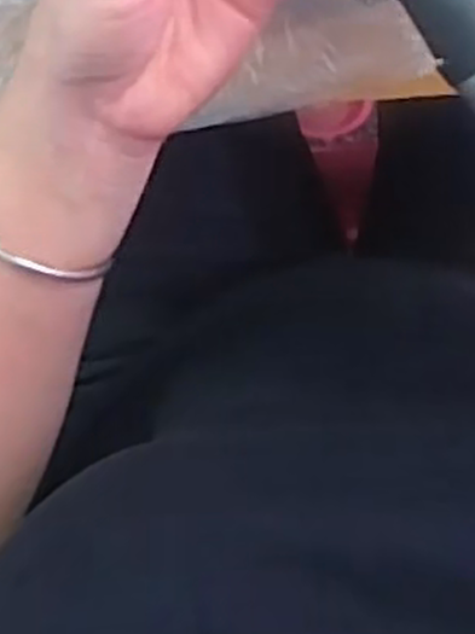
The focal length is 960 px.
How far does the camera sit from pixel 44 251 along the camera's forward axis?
327mm

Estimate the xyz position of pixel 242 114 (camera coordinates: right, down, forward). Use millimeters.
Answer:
(2, -75, 353)

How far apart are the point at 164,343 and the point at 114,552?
0.208 meters

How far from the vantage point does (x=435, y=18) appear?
26.3cm

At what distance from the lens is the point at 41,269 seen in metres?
0.329

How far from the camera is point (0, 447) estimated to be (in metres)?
0.357

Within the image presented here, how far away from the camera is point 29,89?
30.1cm

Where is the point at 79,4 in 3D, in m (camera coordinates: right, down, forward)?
(-0.047, -0.092, 0.277)

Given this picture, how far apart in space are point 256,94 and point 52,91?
84 millimetres

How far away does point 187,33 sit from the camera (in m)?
0.302

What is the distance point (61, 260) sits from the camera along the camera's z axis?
13.05 inches

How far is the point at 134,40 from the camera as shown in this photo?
0.283 meters

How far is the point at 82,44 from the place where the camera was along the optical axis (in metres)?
0.283

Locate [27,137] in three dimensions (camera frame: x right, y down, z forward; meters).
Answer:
(-0.066, -0.057, 0.306)
